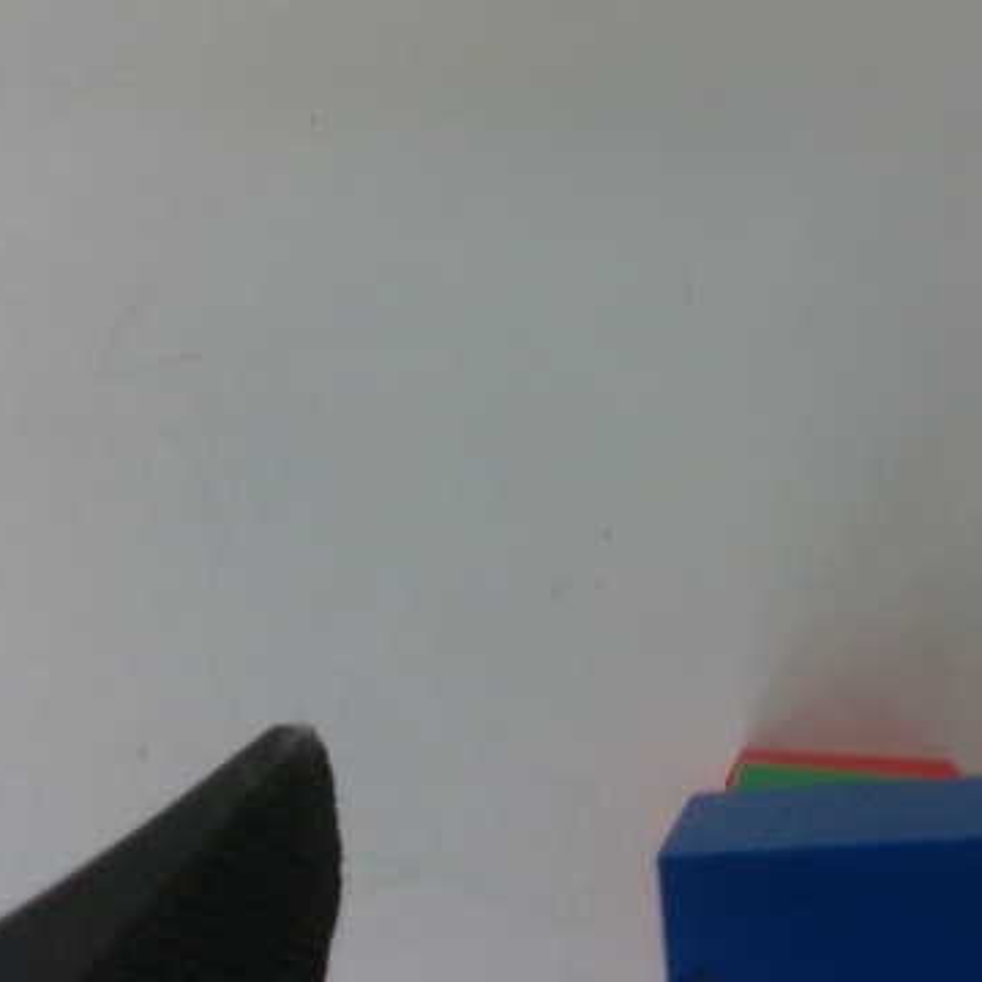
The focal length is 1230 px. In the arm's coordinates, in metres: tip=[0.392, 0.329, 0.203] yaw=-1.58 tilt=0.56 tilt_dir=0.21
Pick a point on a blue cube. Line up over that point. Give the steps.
Blue cube: pixel (863, 874)
Where the gripper would land: (760, 777)
Offset right in the image ≈ 0.018 m
Offset up in the image ≈ -0.009 m
Image right, in the arm's axes = (cos(yaw), sin(yaw)) = (cos(-1.58), sin(-1.58)) = (-0.009, -1.000)
Image up, in the arm's axes = (-sin(yaw), cos(yaw)) = (1.000, -0.009)
Move = offset right · image right + offset up · image up = 0.018 · (-0.009, -1.000) + (-0.009) · (1.000, -0.009) = (-0.009, -0.018) m
New position = tip + move = (0.392, 0.329) + (-0.009, -0.018) = (0.383, 0.311) m
Distance to move = √((-0.009)² + (-0.018)²) = 0.02012 m
Already lined up (within 0.02 m)? 0.02012 ≥ 0.02, so no
